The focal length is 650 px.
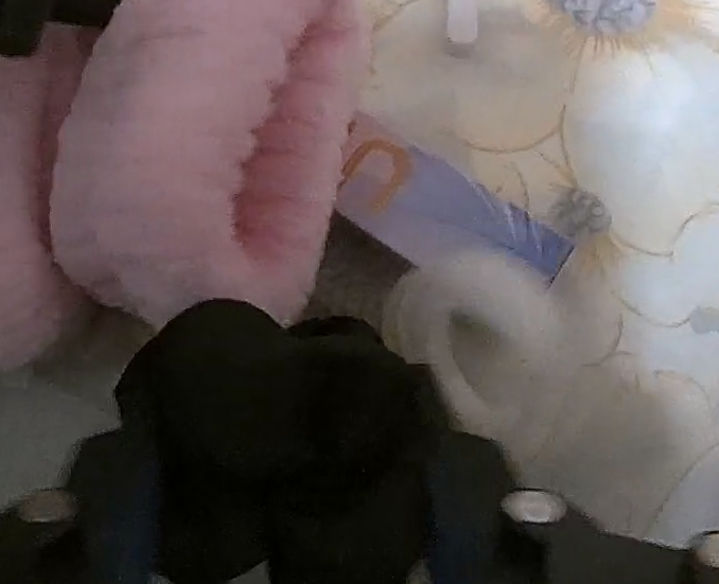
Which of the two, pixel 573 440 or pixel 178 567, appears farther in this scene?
pixel 573 440

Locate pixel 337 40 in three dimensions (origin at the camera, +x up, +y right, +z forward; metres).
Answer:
(0.051, -0.004, 0.126)

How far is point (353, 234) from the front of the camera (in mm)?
151

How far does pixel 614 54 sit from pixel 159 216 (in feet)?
0.41

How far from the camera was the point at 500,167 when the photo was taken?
0.15m

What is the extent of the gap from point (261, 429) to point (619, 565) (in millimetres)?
53

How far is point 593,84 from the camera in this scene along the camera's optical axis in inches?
6.16

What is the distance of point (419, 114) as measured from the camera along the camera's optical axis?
0.519 ft

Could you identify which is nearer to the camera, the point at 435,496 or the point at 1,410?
the point at 435,496

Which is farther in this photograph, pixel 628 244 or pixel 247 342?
pixel 628 244

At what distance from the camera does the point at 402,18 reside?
0.16 meters

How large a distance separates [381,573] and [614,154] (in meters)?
0.11

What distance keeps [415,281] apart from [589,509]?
0.07 metres

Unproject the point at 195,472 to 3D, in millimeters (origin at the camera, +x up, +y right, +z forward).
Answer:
(-27, -24, 93)

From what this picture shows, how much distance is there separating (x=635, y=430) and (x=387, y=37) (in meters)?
0.12

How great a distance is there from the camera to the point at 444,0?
16.4cm

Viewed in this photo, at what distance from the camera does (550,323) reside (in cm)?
14.5

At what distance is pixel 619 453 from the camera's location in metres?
0.14

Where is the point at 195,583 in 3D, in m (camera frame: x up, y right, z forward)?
(-0.050, -0.026, 0.100)

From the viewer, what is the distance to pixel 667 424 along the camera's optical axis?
13.8cm

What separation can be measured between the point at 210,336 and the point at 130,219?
0.03 m
